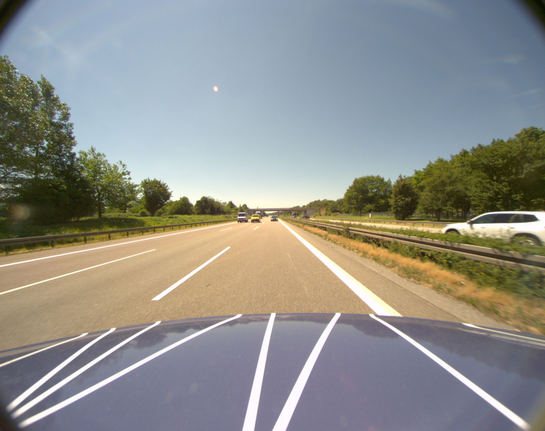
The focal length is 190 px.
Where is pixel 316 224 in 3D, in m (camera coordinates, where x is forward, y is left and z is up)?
(18.87, -4.25, -0.62)

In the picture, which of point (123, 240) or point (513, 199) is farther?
point (513, 199)

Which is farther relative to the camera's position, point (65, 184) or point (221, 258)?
point (65, 184)

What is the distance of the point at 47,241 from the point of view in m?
11.2

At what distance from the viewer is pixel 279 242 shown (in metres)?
11.6

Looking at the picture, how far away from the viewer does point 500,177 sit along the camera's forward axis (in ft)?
76.2

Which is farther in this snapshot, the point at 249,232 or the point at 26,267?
the point at 249,232

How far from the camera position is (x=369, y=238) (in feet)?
27.1

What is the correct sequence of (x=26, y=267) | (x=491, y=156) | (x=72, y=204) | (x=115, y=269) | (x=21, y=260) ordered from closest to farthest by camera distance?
(x=115, y=269), (x=26, y=267), (x=21, y=260), (x=72, y=204), (x=491, y=156)

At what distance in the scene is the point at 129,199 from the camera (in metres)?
24.6

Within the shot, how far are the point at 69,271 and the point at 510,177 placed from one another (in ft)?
118

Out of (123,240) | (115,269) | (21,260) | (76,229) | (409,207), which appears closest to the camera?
(115,269)

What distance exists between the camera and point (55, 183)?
55.9ft

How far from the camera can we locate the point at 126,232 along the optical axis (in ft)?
56.2

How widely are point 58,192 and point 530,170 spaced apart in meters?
44.7

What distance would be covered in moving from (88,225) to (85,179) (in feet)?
16.0

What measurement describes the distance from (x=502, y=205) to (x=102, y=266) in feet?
118

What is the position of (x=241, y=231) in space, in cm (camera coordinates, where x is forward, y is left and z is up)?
(2070, 347, -147)

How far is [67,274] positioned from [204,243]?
660 centimetres

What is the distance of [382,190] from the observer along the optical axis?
73843mm

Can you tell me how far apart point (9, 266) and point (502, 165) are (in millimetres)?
38911

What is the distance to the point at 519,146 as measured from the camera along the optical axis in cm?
2064

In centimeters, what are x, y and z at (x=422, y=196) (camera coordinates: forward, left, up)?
(3229, -2507, 349)
